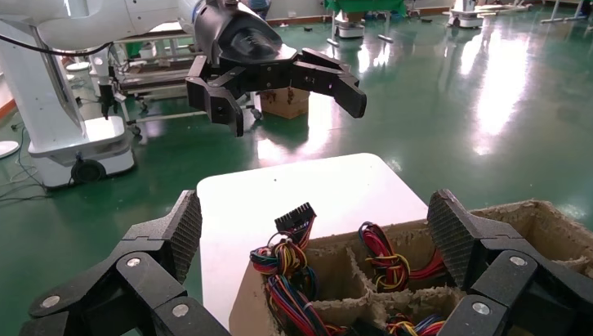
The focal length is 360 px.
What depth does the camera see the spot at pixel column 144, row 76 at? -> 2.727 meters
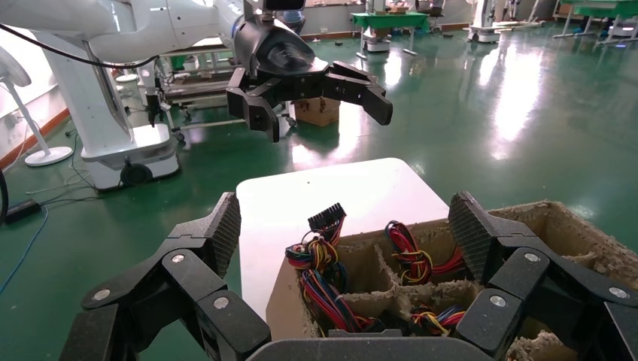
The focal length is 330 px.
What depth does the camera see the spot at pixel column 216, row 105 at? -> 3.491 meters
